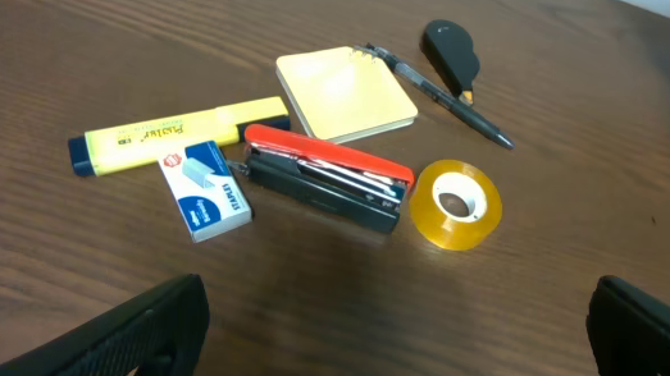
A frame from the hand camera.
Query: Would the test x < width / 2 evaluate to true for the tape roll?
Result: No
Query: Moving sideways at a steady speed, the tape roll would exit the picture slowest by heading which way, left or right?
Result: Left
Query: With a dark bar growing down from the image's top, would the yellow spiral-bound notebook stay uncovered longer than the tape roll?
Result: No
